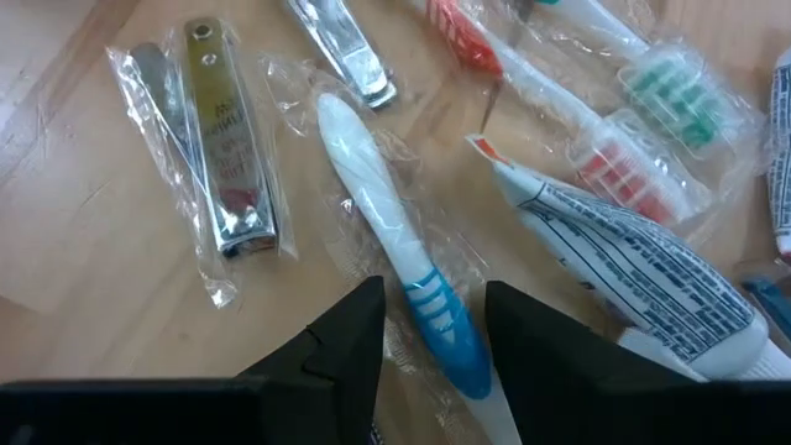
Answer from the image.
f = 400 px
Would rotating the camera to the right push the toothpaste tube further from the centre of view?
no
Which way should the gripper move sideways to back away from the toothpaste tube, left or right, from the camera's view?
left
